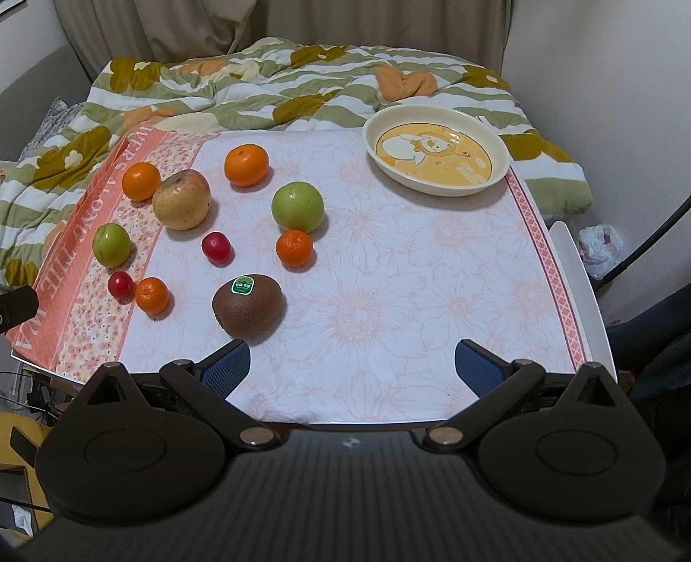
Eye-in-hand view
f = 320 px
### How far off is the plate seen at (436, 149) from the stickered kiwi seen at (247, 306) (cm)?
Just about 33.1 centimetres.

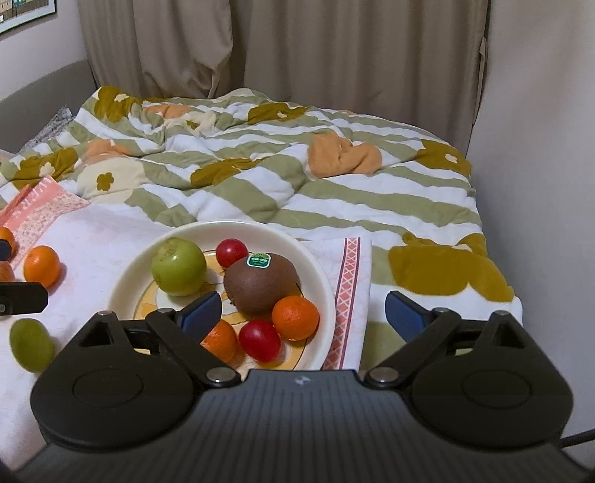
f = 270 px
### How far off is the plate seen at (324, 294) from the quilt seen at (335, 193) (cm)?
Just about 49.9 centimetres.

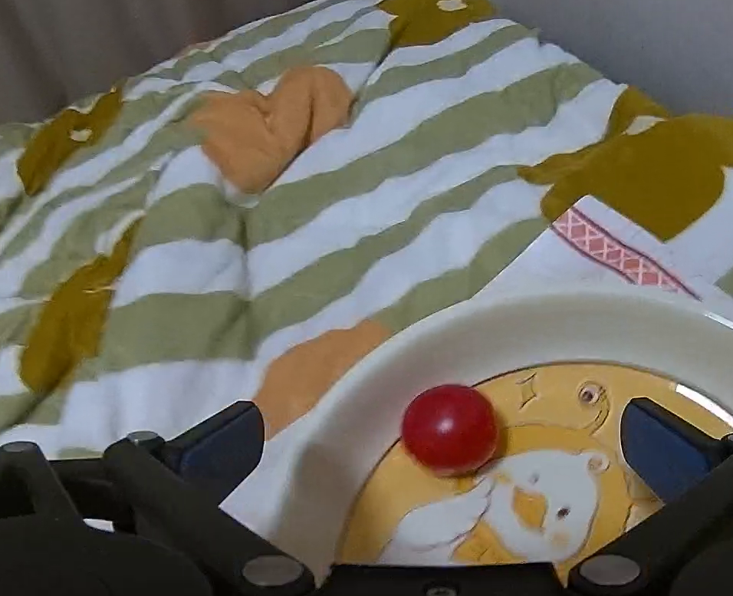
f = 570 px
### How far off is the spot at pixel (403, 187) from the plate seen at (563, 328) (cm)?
Just about 41.8 centimetres.

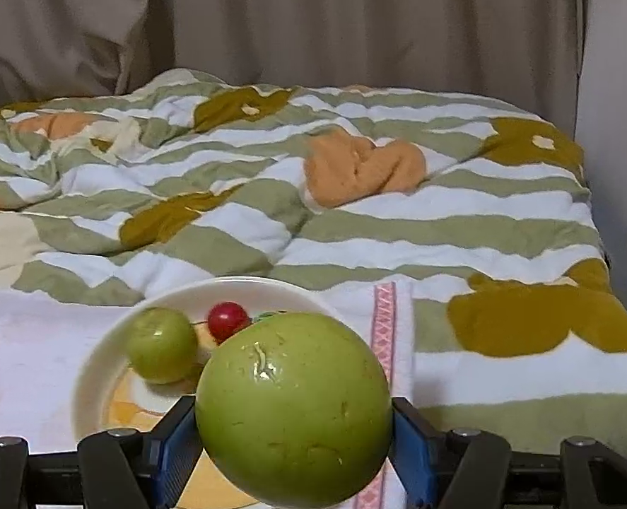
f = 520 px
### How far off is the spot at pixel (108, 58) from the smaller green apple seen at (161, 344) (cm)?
Just about 129.5 centimetres.

